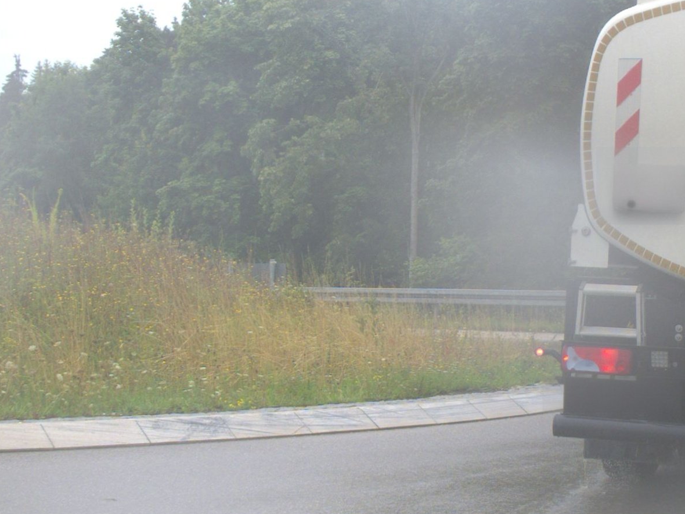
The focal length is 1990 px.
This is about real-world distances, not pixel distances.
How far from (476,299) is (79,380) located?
5.28 meters

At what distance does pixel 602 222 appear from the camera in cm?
1118

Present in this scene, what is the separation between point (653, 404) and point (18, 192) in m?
6.52

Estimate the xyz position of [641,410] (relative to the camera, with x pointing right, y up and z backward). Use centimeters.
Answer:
(164, -84, -1091)

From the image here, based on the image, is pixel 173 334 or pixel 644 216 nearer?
pixel 644 216

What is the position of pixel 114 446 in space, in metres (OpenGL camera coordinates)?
(-1.79, -1.48, -15.60)

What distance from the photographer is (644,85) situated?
1108 cm

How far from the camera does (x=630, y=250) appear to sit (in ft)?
36.4

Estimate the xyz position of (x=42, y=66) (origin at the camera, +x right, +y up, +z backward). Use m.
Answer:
(-2.34, 1.48, -15.49)

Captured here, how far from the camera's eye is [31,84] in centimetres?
1550

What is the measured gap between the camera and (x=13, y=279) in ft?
50.9

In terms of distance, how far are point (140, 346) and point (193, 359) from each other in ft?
1.41

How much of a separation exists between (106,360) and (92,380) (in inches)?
7.3

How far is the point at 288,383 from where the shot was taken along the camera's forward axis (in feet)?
58.2

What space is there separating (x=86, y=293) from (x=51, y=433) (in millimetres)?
1120

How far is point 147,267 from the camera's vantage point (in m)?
15.6

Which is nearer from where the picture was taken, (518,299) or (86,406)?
(518,299)

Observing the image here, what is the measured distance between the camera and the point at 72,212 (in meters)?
15.6

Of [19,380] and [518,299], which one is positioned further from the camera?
[19,380]

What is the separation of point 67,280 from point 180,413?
136cm

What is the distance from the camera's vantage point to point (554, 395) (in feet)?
35.7
